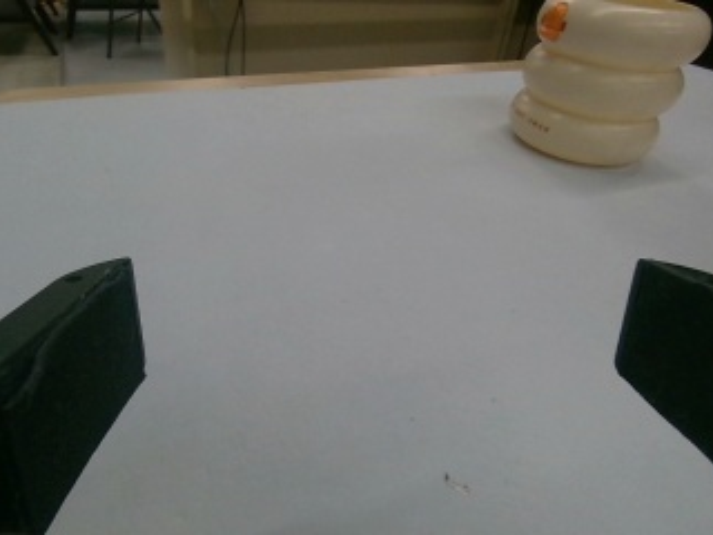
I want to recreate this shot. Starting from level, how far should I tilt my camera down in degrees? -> 37 deg.
